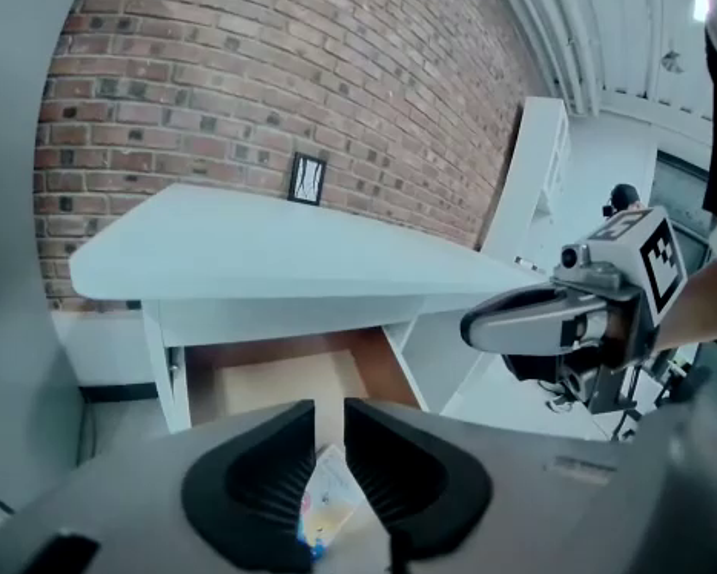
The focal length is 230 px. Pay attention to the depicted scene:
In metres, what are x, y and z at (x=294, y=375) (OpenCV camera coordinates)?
(-0.098, 0.138, 0.338)

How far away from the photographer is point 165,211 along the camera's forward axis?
0.19 meters

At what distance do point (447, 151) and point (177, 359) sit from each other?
1300 millimetres

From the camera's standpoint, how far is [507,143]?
1376 mm

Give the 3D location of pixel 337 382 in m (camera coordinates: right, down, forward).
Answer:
(-0.033, 0.161, 0.371)

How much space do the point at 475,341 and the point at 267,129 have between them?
2.337ft

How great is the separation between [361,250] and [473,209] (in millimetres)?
1465

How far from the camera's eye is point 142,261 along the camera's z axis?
0.09m

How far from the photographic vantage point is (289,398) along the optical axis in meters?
0.31

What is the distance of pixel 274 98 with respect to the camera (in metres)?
0.52

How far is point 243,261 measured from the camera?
12.5 cm

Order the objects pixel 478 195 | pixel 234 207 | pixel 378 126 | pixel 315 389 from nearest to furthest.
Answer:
1. pixel 234 207
2. pixel 315 389
3. pixel 378 126
4. pixel 478 195

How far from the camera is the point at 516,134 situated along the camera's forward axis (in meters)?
1.41

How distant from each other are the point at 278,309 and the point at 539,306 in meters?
0.20

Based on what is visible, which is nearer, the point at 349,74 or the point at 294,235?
the point at 294,235

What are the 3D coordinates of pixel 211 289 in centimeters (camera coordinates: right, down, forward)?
(-7.0, 0.1, 9.7)

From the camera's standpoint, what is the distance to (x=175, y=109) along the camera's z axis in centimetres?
38.6

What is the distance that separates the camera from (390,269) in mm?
207

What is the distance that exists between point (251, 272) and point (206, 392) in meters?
0.24

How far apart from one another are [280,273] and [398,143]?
94.8cm

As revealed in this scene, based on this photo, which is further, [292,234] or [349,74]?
[349,74]

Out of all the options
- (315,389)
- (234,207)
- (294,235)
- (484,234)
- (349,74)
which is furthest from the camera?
(484,234)

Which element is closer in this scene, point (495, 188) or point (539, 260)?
point (495, 188)
